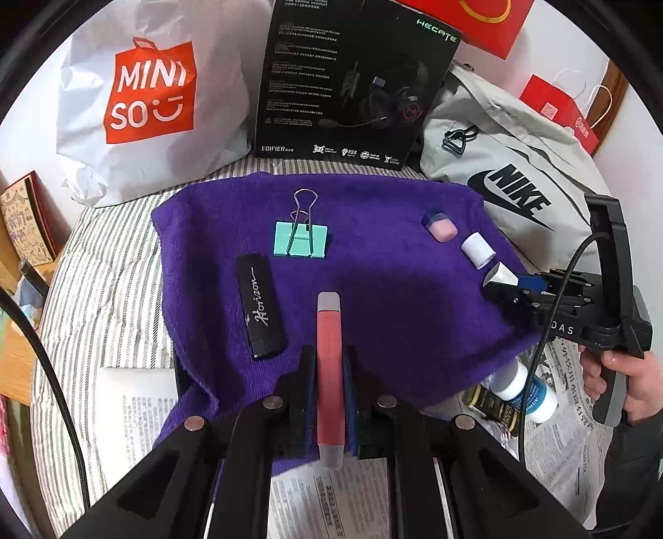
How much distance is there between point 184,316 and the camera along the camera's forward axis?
131mm

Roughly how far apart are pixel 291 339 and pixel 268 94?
250 millimetres

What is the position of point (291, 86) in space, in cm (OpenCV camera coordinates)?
(-3.9, -21.5, 20.6)

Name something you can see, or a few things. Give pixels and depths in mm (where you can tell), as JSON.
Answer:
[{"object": "white-capped bottle", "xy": [518, 388], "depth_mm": 151}, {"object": "teal binder clip", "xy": [301, 241], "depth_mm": 199}, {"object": "dark tube", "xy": [493, 404], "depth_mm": 161}, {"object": "Miniso bag", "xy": [145, 100]}, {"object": "black headset box", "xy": [352, 79], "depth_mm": 208}, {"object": "black stick", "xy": [261, 305], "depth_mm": 164}]

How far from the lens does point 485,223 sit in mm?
261

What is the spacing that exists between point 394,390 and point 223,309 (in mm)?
131

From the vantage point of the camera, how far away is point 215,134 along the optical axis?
0.202 metres

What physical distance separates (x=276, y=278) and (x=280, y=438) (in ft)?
0.453

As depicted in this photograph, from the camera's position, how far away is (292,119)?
24.4cm

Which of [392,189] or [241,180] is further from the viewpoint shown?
[392,189]

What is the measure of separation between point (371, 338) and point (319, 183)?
0.475ft

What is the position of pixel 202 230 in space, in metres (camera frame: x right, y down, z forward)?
(-0.100, -0.046, 0.183)

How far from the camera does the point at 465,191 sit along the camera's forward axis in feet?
0.894

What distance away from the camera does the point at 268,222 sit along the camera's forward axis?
214mm

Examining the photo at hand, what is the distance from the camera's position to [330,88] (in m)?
0.215

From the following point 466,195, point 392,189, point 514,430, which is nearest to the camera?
point 514,430

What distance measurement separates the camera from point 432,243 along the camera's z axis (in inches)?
9.85

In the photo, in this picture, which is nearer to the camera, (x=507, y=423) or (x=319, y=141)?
(x=507, y=423)
